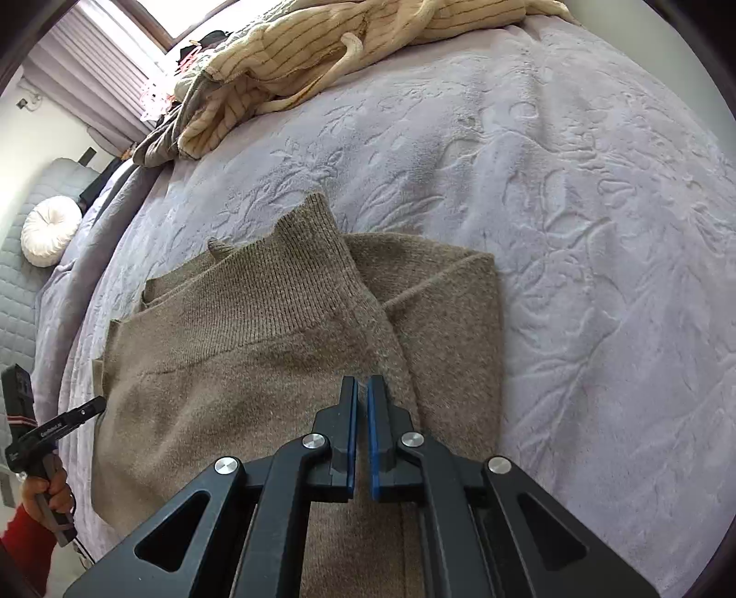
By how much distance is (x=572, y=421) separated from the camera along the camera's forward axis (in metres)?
0.09

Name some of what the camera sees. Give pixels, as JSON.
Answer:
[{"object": "white round cushion", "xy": [48, 229]}]

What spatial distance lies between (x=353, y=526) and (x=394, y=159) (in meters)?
0.21

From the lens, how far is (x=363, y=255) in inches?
5.85

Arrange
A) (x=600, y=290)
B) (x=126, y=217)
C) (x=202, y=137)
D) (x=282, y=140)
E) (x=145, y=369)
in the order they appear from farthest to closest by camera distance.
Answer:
(x=126, y=217) → (x=202, y=137) → (x=282, y=140) → (x=145, y=369) → (x=600, y=290)

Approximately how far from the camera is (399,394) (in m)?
0.11

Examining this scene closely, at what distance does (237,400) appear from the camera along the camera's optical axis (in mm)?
141

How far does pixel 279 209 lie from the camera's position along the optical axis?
0.635 ft

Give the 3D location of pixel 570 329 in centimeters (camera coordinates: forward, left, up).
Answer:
(10.0, -9.2, -0.7)

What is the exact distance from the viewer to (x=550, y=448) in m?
0.09

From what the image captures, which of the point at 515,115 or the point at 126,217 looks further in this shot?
the point at 126,217

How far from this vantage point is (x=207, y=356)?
0.16 metres

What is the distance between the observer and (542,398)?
0.322ft

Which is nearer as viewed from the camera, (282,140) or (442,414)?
(442,414)

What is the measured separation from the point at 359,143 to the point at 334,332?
0.15 m

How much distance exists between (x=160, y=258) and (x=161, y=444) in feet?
0.68

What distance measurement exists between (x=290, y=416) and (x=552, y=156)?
207 millimetres

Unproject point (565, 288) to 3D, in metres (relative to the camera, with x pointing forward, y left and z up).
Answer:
(0.105, -0.093, 0.012)
